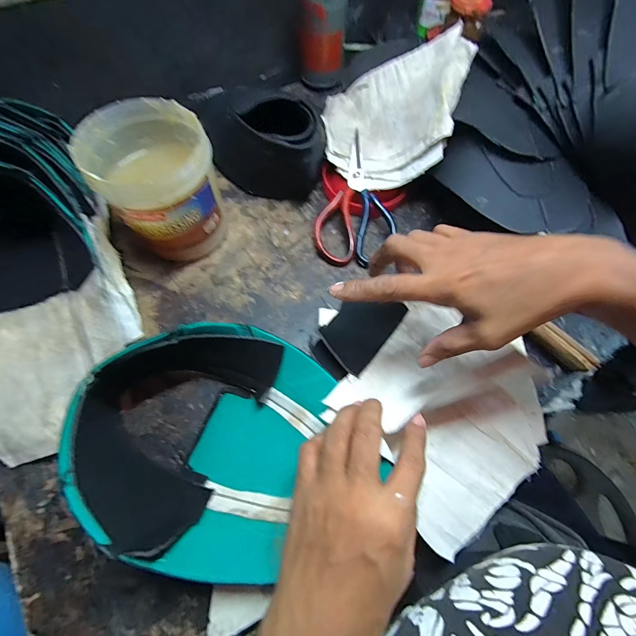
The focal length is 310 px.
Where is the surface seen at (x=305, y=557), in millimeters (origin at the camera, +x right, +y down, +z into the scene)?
(-7, 138, 178)

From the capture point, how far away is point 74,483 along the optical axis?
8.68 inches

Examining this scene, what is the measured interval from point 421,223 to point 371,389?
26.3 cm

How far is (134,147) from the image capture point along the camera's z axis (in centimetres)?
34.8

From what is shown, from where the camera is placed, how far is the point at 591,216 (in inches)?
13.17

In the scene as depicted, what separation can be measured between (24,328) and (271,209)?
308 mm

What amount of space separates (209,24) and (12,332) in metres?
0.494

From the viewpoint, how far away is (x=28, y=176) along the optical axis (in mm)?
267

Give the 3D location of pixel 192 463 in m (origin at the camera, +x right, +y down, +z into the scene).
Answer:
(-0.116, 0.134, 0.284)

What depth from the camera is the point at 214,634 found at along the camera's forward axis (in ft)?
0.750

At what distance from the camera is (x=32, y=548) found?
0.265m

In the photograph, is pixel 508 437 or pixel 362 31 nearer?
pixel 508 437

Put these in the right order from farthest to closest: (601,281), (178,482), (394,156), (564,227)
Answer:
(394,156) > (564,227) > (178,482) > (601,281)

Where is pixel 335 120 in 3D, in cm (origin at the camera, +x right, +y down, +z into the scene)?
(2.8, -31.2, 48.7)

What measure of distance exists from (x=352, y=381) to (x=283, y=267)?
0.184m

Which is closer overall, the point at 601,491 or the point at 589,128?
the point at 589,128

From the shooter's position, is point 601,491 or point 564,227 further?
point 601,491

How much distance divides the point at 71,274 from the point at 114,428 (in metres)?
0.163

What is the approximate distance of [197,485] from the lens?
26.3cm

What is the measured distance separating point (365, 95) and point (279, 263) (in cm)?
29.8

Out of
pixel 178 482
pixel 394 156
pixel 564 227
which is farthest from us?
pixel 394 156

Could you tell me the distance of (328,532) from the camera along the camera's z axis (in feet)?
0.580

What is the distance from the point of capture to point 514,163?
34.2cm
